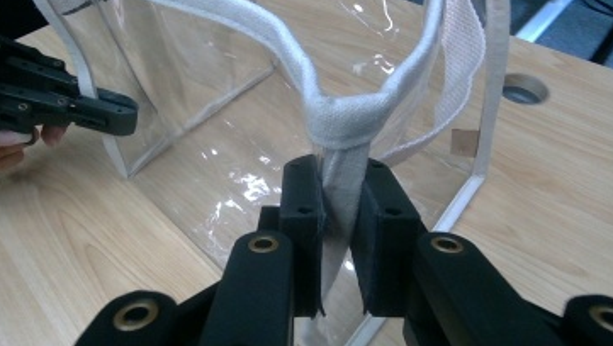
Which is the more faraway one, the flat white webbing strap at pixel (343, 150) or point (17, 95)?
Point (17, 95).
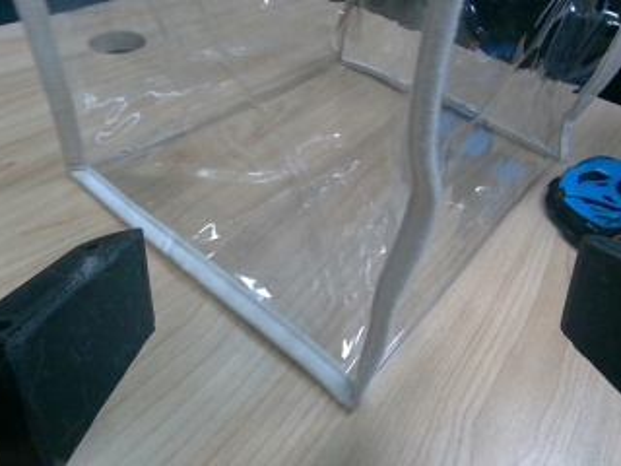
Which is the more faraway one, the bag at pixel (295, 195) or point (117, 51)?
Point (117, 51).
